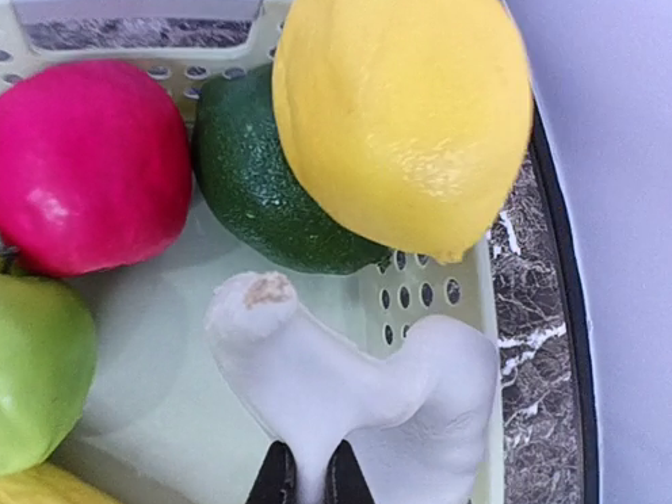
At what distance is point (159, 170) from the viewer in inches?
5.17

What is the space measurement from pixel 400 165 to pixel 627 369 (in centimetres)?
29.0

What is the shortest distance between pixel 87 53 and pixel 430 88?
4.67 inches

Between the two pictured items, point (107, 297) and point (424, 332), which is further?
point (107, 297)

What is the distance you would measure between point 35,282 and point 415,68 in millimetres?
121

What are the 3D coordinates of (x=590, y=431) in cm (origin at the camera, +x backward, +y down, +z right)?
(-27.3, 12.5, 17.6)

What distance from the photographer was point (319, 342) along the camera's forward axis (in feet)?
0.301

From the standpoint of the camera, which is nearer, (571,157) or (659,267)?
(659,267)

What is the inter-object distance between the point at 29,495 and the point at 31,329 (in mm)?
68

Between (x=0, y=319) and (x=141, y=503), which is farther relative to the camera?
(x=141, y=503)

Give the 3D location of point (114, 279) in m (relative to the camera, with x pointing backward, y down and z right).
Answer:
(-0.173, 0.012, -0.089)

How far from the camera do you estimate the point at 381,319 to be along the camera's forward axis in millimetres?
195

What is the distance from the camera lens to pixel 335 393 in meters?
0.091

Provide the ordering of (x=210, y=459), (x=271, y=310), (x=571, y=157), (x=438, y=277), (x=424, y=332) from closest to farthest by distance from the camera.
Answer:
(x=271, y=310) → (x=424, y=332) → (x=438, y=277) → (x=210, y=459) → (x=571, y=157)

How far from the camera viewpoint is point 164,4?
0.124 meters

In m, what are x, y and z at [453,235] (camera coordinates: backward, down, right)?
(-0.108, -0.004, 0.028)

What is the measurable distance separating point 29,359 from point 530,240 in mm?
249

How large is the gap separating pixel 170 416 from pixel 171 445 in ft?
0.041

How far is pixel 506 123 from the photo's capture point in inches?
3.91

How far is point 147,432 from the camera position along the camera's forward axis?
0.555 ft

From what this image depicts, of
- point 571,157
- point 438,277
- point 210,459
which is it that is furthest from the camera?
point 571,157

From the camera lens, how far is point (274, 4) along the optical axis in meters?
0.132

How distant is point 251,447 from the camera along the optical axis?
0.597 ft
